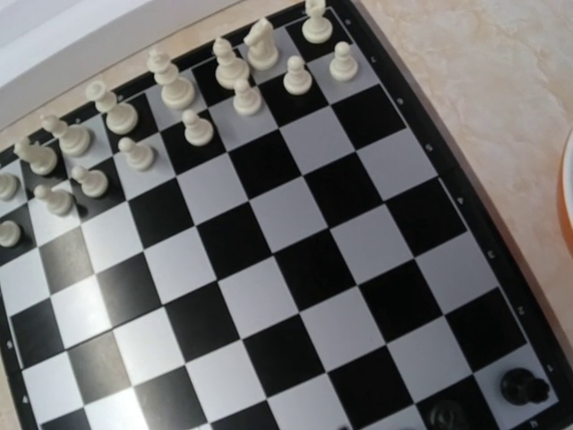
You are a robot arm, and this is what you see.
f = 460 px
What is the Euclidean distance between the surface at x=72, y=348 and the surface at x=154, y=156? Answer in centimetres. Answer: Estimated: 11.7 cm.
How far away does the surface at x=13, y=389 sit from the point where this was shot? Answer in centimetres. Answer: Roughly 23.0 cm from the viewpoint.
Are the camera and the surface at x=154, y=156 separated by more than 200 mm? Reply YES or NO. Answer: YES
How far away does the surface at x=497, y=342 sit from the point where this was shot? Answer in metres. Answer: It's about 0.205 m away.
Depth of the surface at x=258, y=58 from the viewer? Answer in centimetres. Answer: Roughly 25.6 cm from the viewpoint.
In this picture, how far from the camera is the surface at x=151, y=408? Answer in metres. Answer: 0.217 m.
